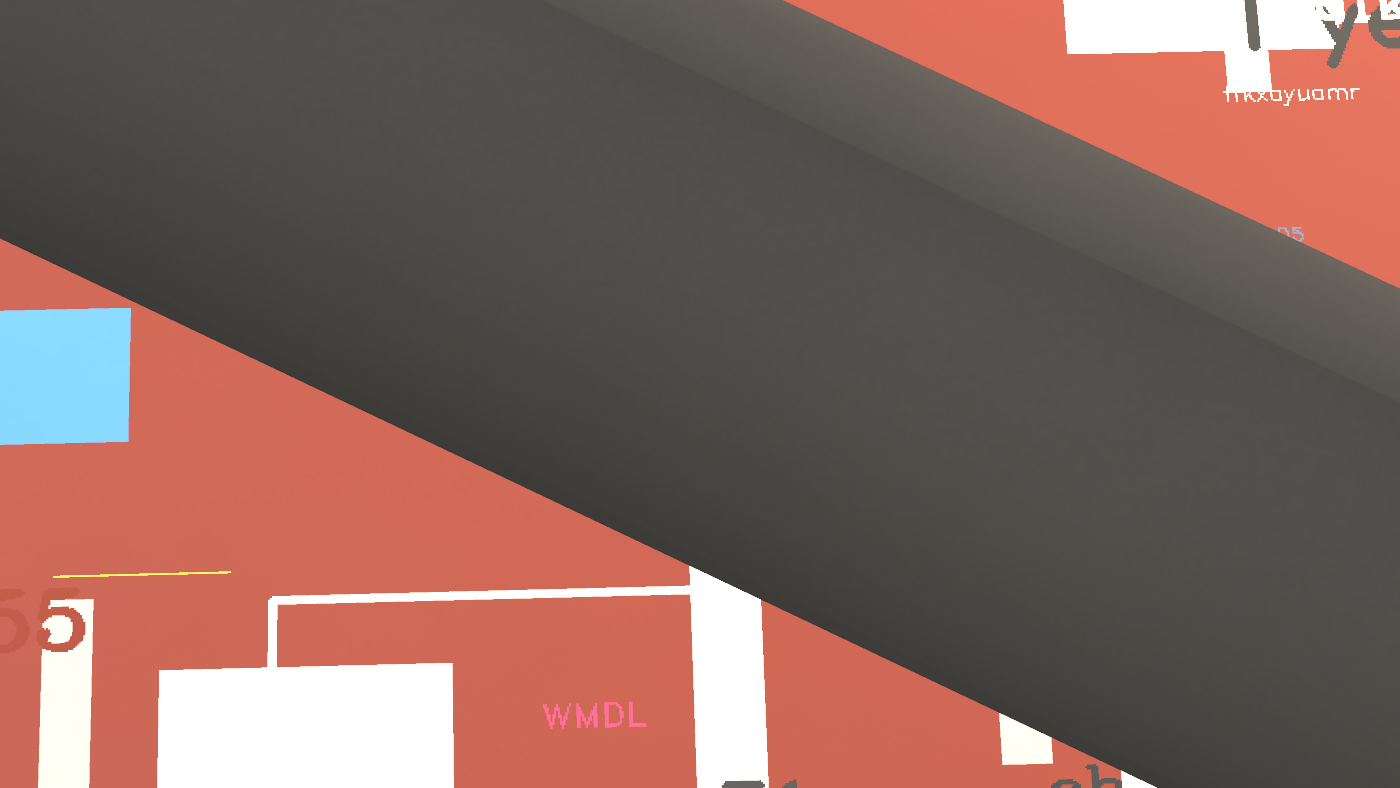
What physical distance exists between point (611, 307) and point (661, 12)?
1.09 inches

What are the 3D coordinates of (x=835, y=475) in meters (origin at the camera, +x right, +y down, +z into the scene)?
(0.012, 0.007, 0.391)

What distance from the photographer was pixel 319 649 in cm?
75.9

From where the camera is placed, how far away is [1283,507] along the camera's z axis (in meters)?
0.386

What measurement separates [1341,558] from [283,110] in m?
0.099

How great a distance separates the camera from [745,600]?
76.4cm

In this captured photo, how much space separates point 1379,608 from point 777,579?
5.4 cm

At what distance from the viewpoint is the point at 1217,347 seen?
1.279 feet

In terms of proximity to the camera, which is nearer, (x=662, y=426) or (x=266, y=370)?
(x=662, y=426)

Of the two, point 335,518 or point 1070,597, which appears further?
point 335,518

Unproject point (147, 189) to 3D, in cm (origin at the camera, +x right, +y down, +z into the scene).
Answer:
(-4.8, -1.8, 39.6)

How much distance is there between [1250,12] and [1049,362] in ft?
1.426

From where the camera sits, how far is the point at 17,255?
31.03 inches

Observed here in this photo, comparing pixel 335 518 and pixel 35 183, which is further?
pixel 335 518

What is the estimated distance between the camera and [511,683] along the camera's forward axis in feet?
2.484

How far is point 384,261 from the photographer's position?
1.290ft

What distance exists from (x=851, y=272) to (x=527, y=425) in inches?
1.30

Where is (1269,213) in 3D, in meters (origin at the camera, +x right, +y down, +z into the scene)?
(0.100, -0.032, 0.795)

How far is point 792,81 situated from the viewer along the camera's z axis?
15.60 inches

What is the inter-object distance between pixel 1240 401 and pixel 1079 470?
0.015 m

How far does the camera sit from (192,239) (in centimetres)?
39.8
